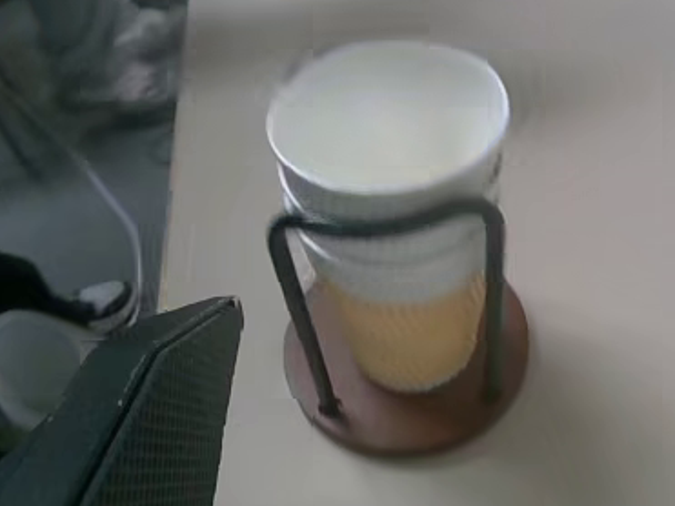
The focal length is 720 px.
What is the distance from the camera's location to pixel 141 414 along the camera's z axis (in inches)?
2.79

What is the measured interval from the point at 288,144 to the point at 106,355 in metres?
0.141

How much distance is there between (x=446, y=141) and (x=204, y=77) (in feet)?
0.975

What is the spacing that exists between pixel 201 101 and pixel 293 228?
253 mm

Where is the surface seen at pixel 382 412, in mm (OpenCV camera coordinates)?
(19, 64, 290)

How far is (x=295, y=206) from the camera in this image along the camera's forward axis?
0.224 meters

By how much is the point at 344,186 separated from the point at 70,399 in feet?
0.449

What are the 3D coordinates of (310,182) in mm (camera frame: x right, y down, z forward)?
(-7, -20, 205)

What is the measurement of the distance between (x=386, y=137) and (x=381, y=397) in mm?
123

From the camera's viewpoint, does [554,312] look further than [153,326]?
Yes

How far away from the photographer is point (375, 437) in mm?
284

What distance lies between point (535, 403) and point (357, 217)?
13.1 centimetres

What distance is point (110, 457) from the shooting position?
0.066 meters

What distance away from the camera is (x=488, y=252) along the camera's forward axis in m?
0.236

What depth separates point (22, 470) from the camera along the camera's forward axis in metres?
0.065

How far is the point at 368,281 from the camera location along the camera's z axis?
234 mm

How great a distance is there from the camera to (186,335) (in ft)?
0.274

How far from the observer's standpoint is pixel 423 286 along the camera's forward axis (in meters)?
0.235

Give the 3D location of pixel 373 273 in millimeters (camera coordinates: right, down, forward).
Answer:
(12, 7, 230)
